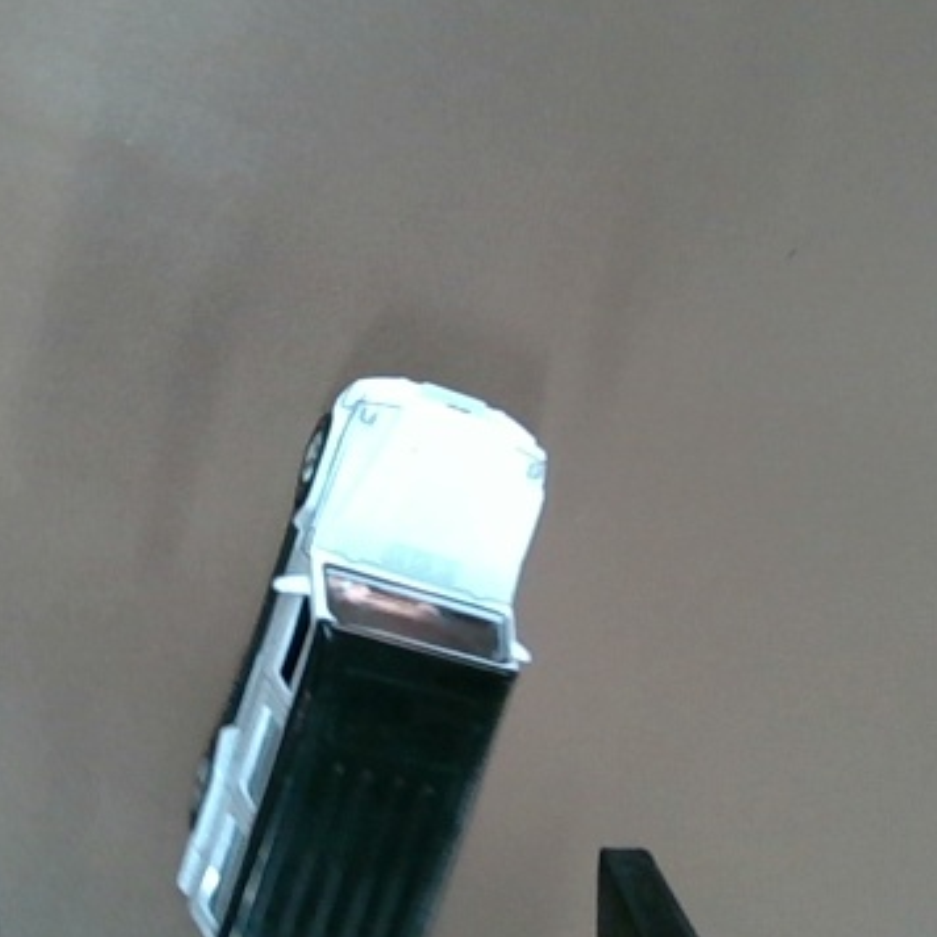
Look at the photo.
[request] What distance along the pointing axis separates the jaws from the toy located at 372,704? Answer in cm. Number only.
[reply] 4.0
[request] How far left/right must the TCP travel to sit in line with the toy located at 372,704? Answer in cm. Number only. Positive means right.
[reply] +1.2
